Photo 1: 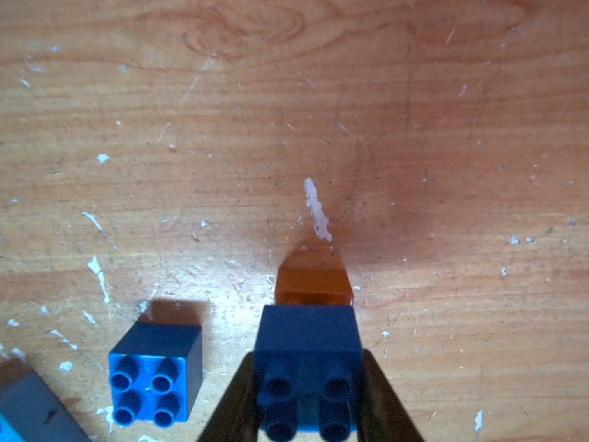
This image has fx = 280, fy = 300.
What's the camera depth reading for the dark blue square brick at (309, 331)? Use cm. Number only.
8.3
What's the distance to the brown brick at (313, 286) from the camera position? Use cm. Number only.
11.4
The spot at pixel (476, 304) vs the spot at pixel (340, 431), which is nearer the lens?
spot at pixel (340, 431)
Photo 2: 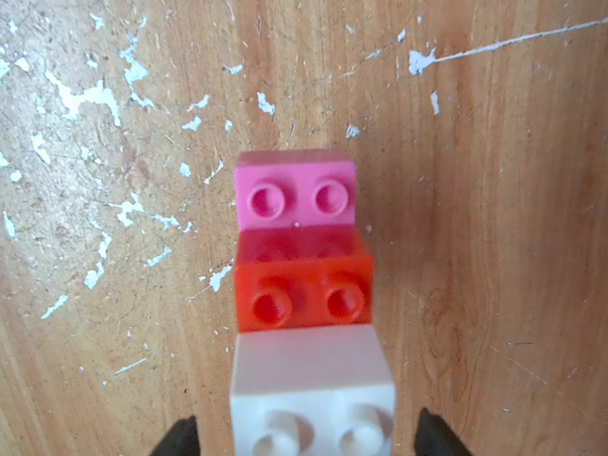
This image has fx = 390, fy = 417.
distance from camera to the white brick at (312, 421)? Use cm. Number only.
7.7
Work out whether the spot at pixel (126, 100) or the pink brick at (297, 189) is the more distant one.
spot at pixel (126, 100)
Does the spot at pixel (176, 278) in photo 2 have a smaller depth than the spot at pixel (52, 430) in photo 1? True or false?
False.
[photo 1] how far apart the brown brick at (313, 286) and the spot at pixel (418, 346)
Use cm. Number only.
6.8
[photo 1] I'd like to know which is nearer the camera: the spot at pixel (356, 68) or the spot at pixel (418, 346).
spot at pixel (356, 68)
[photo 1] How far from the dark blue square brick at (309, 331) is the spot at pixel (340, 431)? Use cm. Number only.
2.5
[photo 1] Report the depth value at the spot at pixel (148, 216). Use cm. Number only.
12.3
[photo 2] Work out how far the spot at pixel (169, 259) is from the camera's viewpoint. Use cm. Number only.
20.9
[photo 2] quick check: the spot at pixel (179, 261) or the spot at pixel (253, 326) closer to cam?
spot at pixel (253, 326)
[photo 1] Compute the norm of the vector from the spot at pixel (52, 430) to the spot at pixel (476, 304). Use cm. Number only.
21.2
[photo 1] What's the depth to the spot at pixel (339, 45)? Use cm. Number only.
10.3
